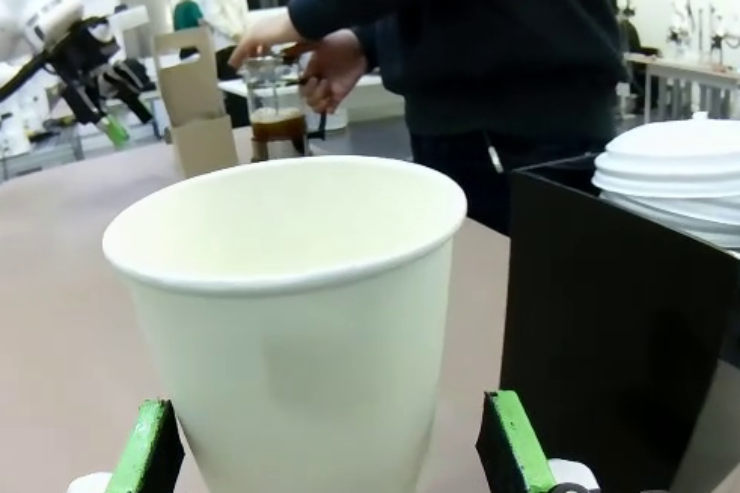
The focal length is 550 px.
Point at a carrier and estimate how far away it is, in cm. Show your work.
Pixel: (190, 101)
Endpoints: (166, 108), (222, 95)
Apparent size = sqrt((222 - 166)^2 + (108 - 95)^2) = 57 px
Actual size: about 9.0 cm
Depth = focal length * actual size / apparent size = 550 * 9.0 / 57 = 86.8 cm
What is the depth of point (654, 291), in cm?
16.0
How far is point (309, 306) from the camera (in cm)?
8.8
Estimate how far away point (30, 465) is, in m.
0.280
